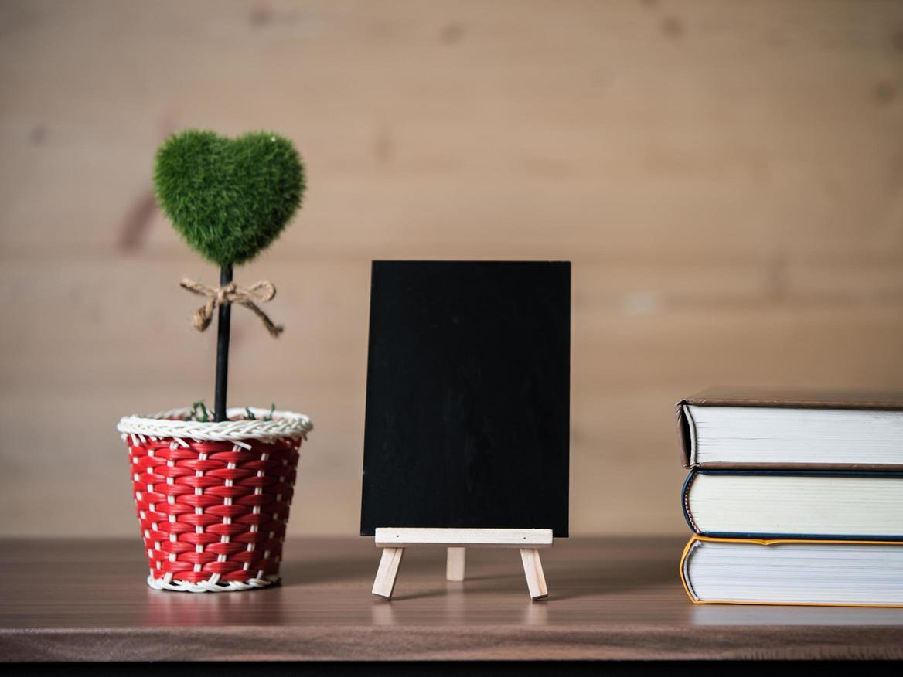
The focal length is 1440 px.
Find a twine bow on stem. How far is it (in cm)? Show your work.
Position in the image: (232, 299)
Edges: (179, 285), (274, 297)
Span in the image = √((274 - 179)² + (297 - 285)²) = 96 px
Physical span ≈ 4.3 cm
Distance = focal length × physical span / span in the image = 1440 × 4.3 / 96 = 64.5 cm
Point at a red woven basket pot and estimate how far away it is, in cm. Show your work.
Position in the image: (213, 494)
Edges: (204, 591), (231, 409)
Span in the image = √((231 - 204)² + (591 - 409)²) = 184 px
Physical span ≈ 8.1 cm
Distance = focal length × physical span / span in the image = 1440 × 8.1 / 184 = 63.4 cm
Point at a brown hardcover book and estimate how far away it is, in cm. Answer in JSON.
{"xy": [869, 430], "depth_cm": 61.0}
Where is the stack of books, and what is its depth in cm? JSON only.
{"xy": [869, 499], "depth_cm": 60.7}
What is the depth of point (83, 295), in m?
0.88
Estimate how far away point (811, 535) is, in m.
0.60
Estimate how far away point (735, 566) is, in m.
0.61
